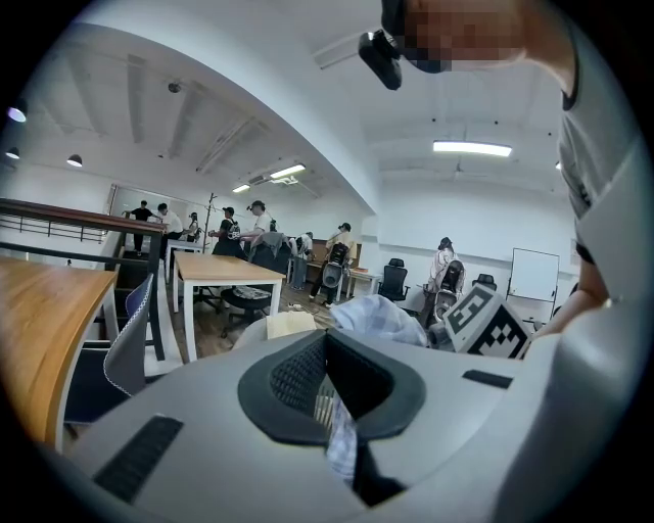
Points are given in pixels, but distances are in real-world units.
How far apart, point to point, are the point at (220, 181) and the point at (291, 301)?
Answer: 464.0cm.
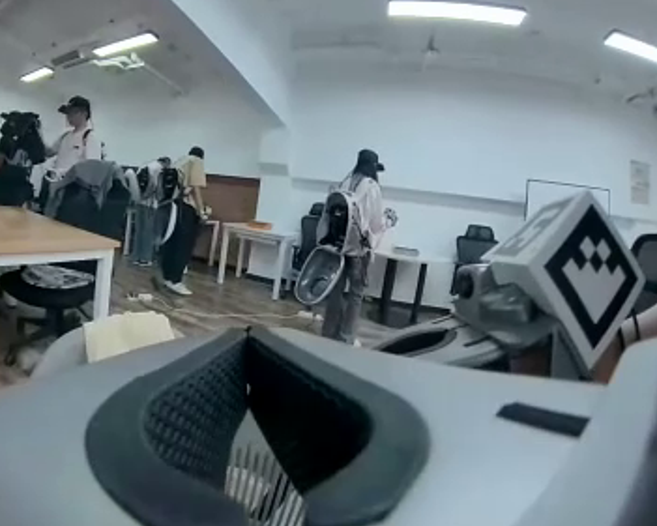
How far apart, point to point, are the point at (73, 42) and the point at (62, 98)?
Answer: 152.9cm.
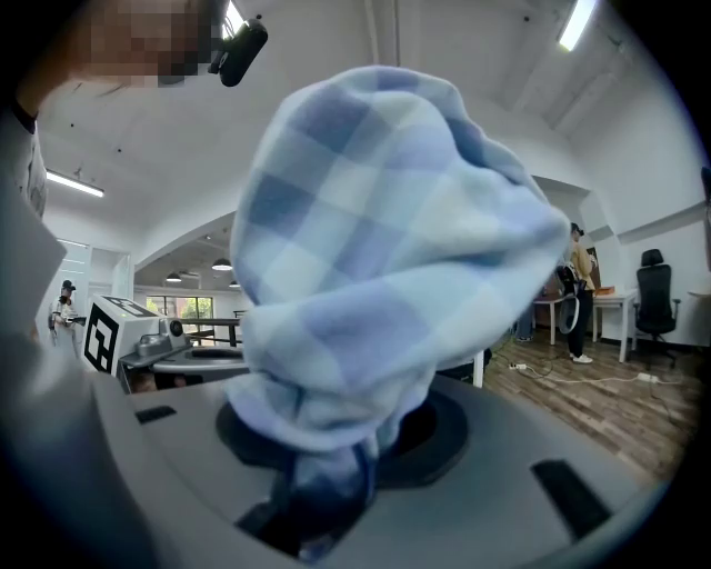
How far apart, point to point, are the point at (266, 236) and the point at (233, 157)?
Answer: 239.2cm.
